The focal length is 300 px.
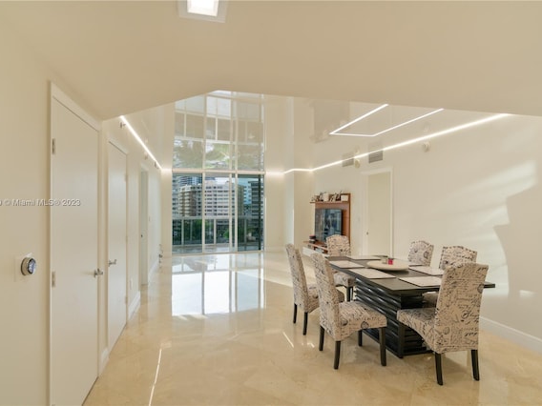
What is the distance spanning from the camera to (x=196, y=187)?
943 cm

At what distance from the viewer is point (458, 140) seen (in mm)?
4146

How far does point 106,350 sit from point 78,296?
999 mm

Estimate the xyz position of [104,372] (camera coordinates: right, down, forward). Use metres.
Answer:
(-1.51, 1.53, 2.67)

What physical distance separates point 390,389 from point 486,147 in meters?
3.08

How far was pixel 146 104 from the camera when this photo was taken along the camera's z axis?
238 centimetres

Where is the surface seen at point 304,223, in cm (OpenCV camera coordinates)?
(103, 63, 916)

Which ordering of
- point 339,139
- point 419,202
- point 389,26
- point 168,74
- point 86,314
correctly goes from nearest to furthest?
point 389,26 → point 168,74 → point 86,314 → point 419,202 → point 339,139

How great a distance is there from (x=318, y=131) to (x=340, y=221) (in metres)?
2.93

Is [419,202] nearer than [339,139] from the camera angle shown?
Yes

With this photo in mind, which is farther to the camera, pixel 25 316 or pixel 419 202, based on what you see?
pixel 419 202

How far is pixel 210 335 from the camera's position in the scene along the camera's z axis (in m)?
3.47

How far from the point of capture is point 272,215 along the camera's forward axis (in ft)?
33.0

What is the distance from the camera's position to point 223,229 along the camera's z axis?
31.7 ft

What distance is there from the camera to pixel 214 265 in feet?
24.9

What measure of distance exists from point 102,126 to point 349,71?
7.17ft

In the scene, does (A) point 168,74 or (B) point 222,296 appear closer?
(A) point 168,74

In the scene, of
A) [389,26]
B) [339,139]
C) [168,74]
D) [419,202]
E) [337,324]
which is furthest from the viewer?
[339,139]

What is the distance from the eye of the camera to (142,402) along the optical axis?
7.47 ft

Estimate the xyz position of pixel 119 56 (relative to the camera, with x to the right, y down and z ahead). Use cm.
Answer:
(-81, -78, 158)

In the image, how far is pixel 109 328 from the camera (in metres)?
2.94

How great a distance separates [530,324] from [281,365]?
9.05 feet

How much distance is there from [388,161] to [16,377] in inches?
220
